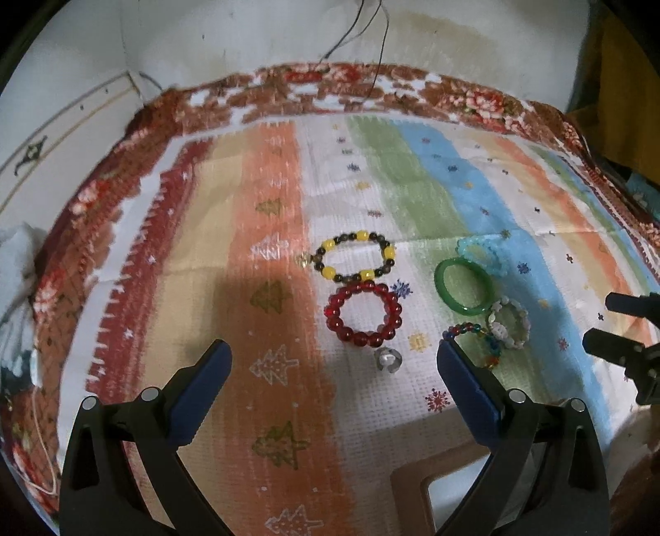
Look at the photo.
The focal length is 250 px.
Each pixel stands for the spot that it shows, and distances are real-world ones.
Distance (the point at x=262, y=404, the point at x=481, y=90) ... 44.7 inches
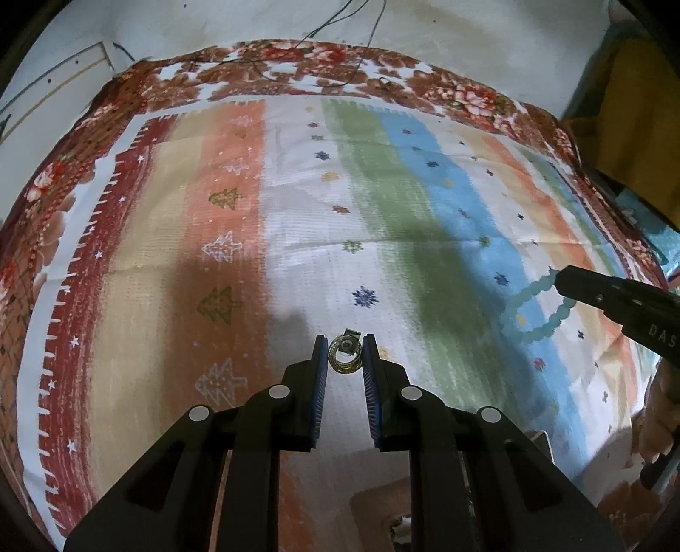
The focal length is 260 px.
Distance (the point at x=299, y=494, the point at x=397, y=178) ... 15.5 inches
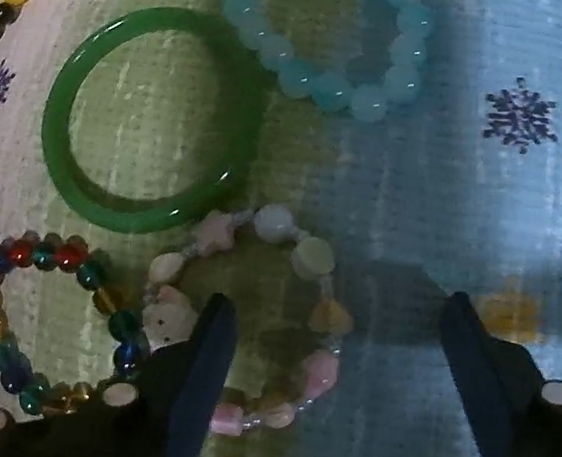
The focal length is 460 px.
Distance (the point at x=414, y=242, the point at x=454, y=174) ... 0.9 inches
